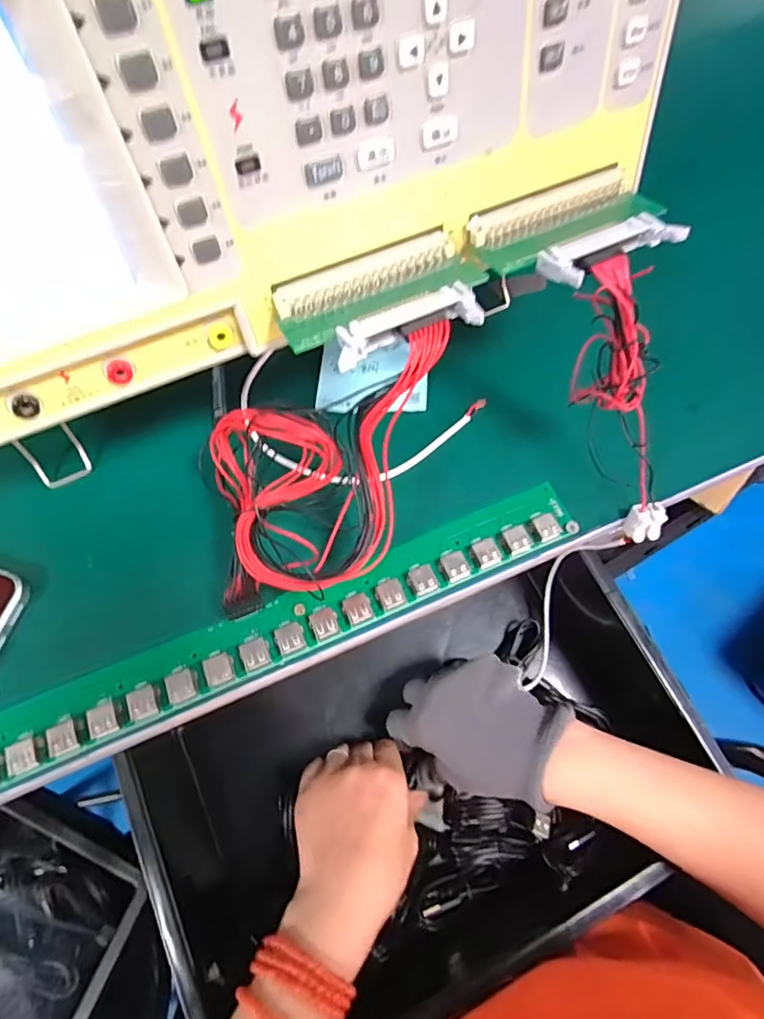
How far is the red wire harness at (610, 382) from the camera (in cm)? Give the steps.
Opposite edges: (654, 213), (627, 540)
Physical span ~ 17.8 cm
Span in the image = sqrt((654 - 627)**2 + (540 - 213)**2) = 328 px
Focal length ~ 530 px
Depth = focal length * physical span / span in the image = 530 * 17.8 / 328 = 28.8 cm
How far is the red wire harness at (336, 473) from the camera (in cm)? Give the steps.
Opposite edges: (209, 463), (485, 403)
Physical span ~ 14.4 cm
Span in the image = sqrt((485 - 209)**2 + (463 - 403)**2) = 282 px
Depth = focal length * physical span / span in the image = 530 * 14.4 / 282 = 27.1 cm
